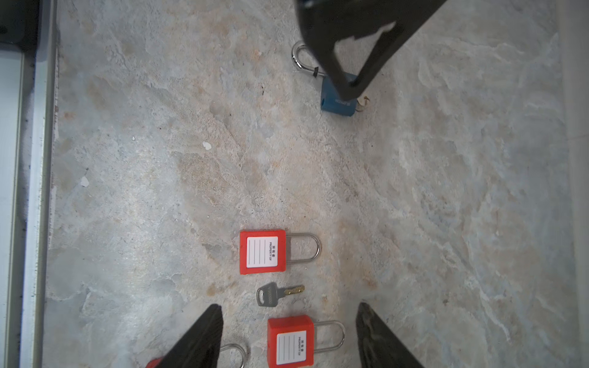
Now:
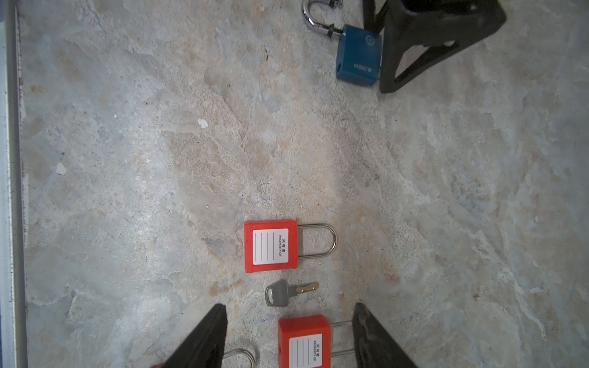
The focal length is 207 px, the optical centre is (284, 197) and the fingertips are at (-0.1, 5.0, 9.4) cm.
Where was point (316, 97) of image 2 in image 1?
[304, 125]
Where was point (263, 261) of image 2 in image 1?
[255, 264]
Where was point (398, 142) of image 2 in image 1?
[374, 164]
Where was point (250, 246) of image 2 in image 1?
[245, 251]
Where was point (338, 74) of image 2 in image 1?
[323, 107]
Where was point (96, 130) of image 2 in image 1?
[116, 149]
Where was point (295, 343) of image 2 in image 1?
[282, 340]
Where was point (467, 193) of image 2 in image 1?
[435, 209]
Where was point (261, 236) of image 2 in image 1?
[254, 243]
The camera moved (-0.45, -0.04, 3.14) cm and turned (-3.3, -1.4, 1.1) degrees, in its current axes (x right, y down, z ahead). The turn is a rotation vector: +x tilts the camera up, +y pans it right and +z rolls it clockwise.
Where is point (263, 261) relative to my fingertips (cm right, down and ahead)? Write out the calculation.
In image 1: (255, 264)
Lens distortion: small
Without the rotation = (255, 264) rotated by (3.3, 1.4, -1.1) degrees = (262, 251)
Shift in y = 251 - 261 = -10 px
Pixels from centre = 251 - 197 = 54 px
Depth = (focal length * move down - pixels from centre * move ahead) / shift = (207 * (-0.04) - 54 * 3.14) / (-10) = (-8.28 - 169.56) / (-10) = -177.84 / (-10) = 17.8 cm
Right of the camera: about -1.7 cm
Down from the camera: about 5.1 cm
From the fingertips = (right, down, depth) - fingertips = (-1.7, 5.1, 17.8) - (-0.1, 5.0, 9.4) = (-1.6, 0.1, 8.4) cm
Between the fingers? no
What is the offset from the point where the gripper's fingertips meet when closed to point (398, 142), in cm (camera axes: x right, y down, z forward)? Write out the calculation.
In image 1: (374, 164)
Lens distortion: small
Without the rotation = (374, 164) rotated by (3.3, 1.4, -1.1) degrees = (380, 149)
Shift in x = 380 - 398 = -18 px
Pixels from centre = 380 - 284 = 96 px
Depth = (focal length * move right - pixels from centre * move ahead) / shift = (207 * (-0.45) - 96 * 3.14) / (-18) = (-93.15 - 301.44) / (-18) = -394.59 / (-18) = 21.9 cm
Right of the camera: about 12.2 cm
Down from the camera: about -5.5 cm
From the fingertips = (right, down, depth) - fingertips = (12.2, -5.5, 21.9) - (-0.1, 5.0, 9.4) = (12.3, -10.5, 12.5) cm
Between the fingers? no
